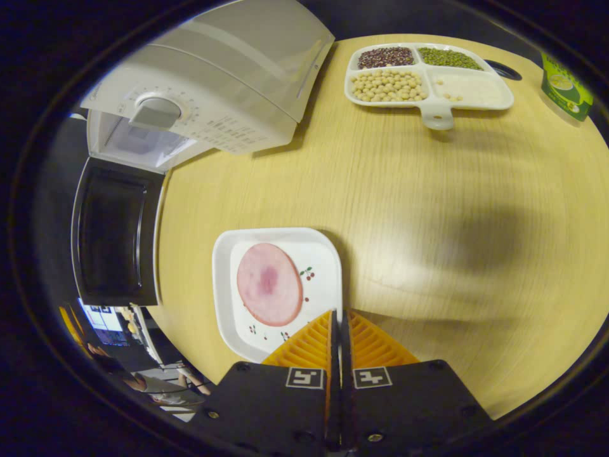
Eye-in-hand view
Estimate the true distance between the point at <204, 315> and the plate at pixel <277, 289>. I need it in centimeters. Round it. 20 centimetres
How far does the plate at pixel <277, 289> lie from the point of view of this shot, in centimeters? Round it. 18 centimetres
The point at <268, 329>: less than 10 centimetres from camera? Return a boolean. false
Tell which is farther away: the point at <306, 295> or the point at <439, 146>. the point at <306, 295>
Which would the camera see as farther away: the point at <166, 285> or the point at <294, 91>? the point at <166, 285>
